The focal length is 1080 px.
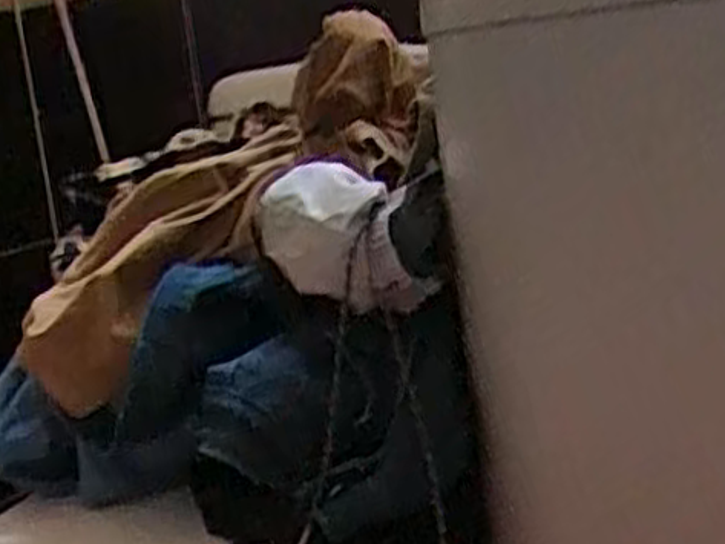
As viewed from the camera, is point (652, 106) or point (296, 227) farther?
point (296, 227)

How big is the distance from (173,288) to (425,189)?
18.1 centimetres

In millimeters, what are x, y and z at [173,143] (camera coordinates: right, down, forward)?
(-153, -104, 864)

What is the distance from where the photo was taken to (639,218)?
63.5cm

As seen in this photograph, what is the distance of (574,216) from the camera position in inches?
25.73

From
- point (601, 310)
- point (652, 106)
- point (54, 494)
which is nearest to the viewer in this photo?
point (652, 106)

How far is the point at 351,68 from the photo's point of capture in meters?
0.790

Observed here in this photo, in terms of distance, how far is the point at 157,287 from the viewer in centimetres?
65.7

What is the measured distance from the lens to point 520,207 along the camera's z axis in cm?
66.8

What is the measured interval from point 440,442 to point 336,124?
0.878 feet

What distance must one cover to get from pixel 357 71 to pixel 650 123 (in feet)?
0.871

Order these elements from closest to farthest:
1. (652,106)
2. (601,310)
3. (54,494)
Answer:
(652,106)
(601,310)
(54,494)

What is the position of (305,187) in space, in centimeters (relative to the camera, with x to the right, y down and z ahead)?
(-3.6, -5.4, 68.3)

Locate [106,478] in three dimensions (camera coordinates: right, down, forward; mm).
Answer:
(-177, 143, 737)

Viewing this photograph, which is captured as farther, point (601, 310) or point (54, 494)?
point (54, 494)

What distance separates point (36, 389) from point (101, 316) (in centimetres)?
10.1

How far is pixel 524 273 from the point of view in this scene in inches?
26.71

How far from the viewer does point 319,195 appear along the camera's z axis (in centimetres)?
68.4

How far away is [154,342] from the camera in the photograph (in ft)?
2.209

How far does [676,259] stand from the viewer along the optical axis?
0.635m

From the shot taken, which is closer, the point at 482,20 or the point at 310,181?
the point at 482,20

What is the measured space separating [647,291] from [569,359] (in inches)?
2.45

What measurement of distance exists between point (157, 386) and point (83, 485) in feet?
0.374
